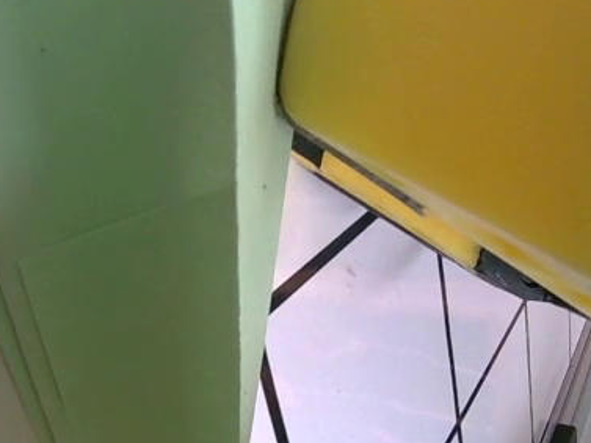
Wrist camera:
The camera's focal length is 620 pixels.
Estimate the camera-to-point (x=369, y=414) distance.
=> Somewhere near 17.1 centimeters.
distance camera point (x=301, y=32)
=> It's about 6.5 centimeters away.
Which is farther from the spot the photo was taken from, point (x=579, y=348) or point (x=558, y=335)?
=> Point (x=579, y=348), by depth.
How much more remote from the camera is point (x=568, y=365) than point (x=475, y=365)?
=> Something like 16.7 centimeters.
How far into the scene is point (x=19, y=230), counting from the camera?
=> I'd say 7.5 centimeters.
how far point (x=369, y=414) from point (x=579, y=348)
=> About 32.9 centimeters.
